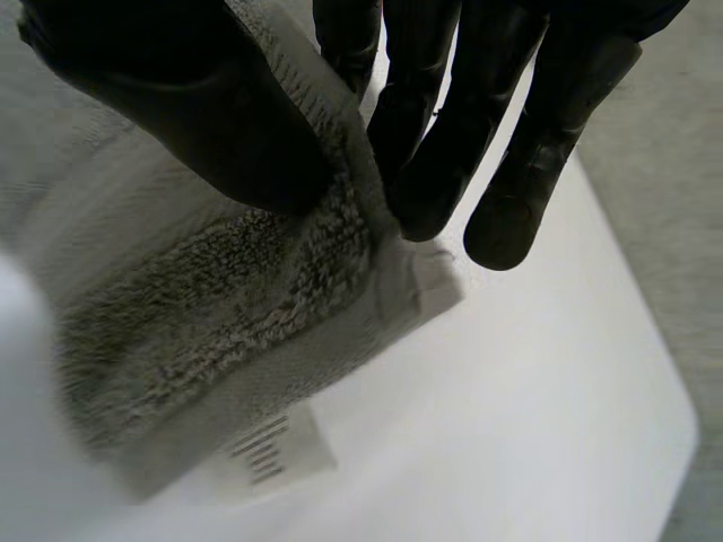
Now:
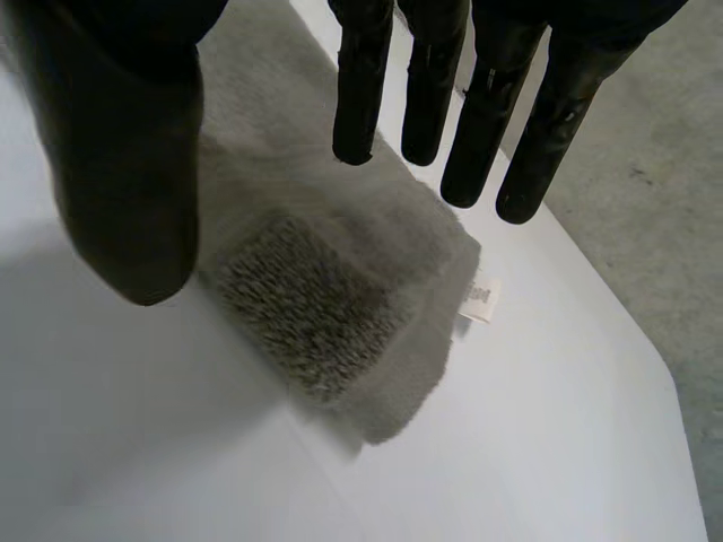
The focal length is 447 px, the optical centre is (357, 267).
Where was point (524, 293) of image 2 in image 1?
[535, 320]
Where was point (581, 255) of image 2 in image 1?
[634, 294]
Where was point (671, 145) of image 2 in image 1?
out of view
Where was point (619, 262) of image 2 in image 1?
[676, 310]
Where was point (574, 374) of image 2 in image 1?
[559, 403]
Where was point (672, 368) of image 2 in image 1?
[705, 429]
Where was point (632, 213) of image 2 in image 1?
[701, 266]
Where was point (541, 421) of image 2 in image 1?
[497, 432]
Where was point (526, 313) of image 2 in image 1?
[527, 338]
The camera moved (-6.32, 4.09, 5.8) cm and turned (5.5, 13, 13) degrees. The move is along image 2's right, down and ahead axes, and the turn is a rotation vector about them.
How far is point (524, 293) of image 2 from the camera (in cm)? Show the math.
Same point in image 1: (535, 320)
Lens distortion: small
Without the rotation = (535, 320) rotated by (-5.5, -13, -13) degrees = (439, 331)
Disparity in x = 439 − 524 = -85 px
Pixels from centre = 439 − 357 = 82 px
Depth = (focal length × move right − pixels from centre × move ahead) / disparity = (447 × (-6.32) − 82 × 5.8) / (-85) = (-2825.04 − 475.6) / (-85) = -3300.64 / (-85) = 38.8 cm
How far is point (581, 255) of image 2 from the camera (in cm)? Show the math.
Same point in image 1: (634, 294)
Lens distortion: small
Without the rotation = (634, 294) rotated by (-5.5, -13, -13) degrees = (514, 286)
Disparity in x = 514 − 581 = -67 px
Pixels from centre = 514 − 357 = 157 px
Depth = (focal length × move right − pixels from centre × move ahead) / disparity = (447 × (-6.32) − 157 × 5.8) / (-67) = (-2825.04 − 910.6) / (-67) = -3735.64 / (-67) = 55.8 cm
